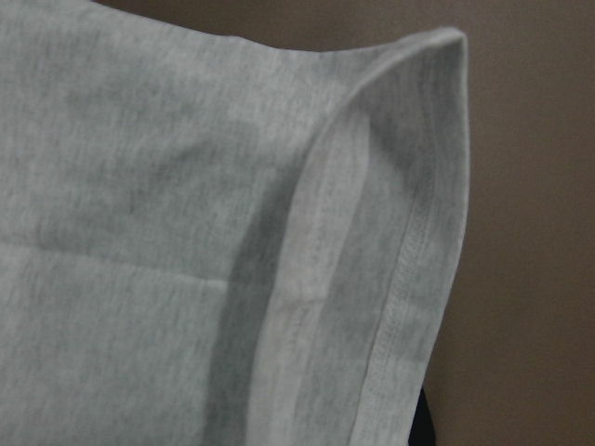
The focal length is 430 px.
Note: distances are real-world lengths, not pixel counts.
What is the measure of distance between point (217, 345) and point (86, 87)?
0.107m

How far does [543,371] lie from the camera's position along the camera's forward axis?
0.619 feet

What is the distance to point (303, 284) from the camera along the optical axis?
16.1 cm

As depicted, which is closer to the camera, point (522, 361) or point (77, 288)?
point (77, 288)

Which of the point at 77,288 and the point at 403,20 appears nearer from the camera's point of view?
the point at 77,288

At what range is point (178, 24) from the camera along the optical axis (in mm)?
183

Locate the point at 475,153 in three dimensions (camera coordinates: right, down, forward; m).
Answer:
(0.081, -0.031, 0.196)

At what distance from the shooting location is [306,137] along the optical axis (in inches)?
6.27

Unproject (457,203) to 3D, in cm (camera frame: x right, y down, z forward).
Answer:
(6.0, -0.7, 16.1)

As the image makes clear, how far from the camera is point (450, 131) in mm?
164

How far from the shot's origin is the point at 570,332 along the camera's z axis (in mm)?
193

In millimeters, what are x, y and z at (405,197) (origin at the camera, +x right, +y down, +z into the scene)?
(41, -9, 164)

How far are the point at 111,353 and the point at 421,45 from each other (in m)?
0.165

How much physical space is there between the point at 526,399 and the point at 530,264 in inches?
2.31

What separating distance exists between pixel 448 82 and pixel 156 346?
15.1 cm

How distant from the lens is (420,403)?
179 millimetres

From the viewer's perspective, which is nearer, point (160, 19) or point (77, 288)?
point (77, 288)

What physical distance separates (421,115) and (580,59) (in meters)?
0.113

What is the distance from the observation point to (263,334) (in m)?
0.163

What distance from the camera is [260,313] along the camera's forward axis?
16.5 centimetres

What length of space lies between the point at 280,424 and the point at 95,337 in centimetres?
7.7
